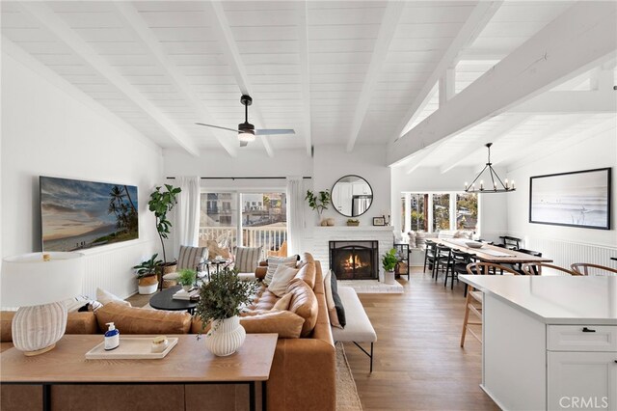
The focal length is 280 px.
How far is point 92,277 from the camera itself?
12.6 feet

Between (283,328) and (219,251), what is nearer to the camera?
(283,328)

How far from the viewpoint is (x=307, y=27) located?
244 cm

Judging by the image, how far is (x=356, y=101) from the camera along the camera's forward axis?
3.79 m

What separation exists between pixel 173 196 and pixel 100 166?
4.30ft

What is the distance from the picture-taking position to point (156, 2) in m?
2.21

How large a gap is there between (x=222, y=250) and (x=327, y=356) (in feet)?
13.6

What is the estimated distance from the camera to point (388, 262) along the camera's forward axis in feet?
16.7

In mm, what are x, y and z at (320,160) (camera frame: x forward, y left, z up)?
(5504, -238, 886)

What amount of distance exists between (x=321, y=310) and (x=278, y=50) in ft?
8.12

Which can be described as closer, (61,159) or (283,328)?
(283,328)

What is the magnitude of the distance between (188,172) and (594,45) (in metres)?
5.83

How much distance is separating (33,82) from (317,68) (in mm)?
3015

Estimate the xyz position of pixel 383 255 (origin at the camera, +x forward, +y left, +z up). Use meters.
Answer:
(5.39, -1.45, -0.96)

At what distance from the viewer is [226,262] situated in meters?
4.48

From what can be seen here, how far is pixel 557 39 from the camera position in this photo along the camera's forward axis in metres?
1.58

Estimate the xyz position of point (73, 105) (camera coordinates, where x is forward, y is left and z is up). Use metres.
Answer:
(3.49, 2.94, 1.25)

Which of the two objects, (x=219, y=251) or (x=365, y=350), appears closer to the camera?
(x=365, y=350)

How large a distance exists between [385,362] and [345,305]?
25.1 inches

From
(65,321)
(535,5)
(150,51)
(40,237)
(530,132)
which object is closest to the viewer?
(65,321)

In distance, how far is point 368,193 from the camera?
5484 millimetres

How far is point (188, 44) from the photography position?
2672mm

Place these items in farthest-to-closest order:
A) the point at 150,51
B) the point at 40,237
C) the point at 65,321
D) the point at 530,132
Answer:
1. the point at 530,132
2. the point at 40,237
3. the point at 150,51
4. the point at 65,321
